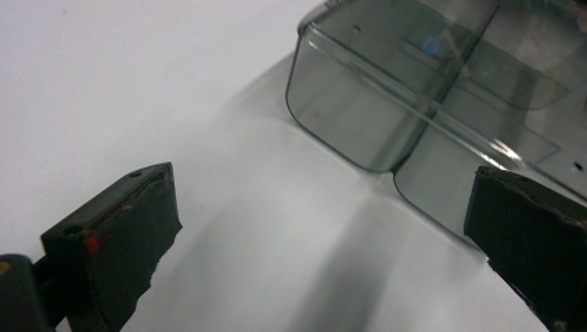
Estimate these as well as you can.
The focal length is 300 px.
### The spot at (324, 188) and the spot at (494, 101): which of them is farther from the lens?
The spot at (494, 101)

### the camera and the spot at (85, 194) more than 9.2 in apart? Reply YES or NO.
NO

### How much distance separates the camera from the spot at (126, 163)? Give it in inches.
Roughly 4.8 in

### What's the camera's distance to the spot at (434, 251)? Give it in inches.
Roughly 5.1 in

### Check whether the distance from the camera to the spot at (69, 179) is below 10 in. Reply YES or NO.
YES

